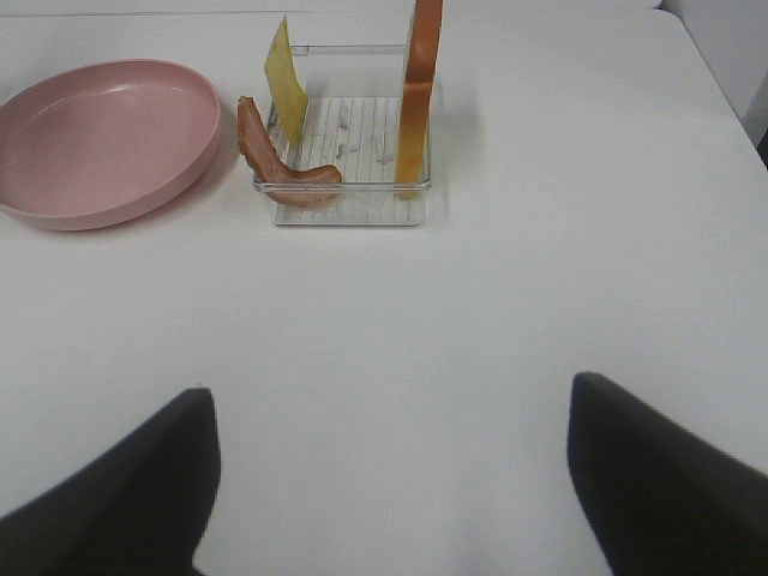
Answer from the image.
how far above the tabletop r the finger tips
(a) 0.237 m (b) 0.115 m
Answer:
a
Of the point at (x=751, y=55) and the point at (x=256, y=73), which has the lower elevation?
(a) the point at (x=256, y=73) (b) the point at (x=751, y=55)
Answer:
a
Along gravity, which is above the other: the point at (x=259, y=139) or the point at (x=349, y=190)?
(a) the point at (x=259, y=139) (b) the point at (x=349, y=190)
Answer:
a
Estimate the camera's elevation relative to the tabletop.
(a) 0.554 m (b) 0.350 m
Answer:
b
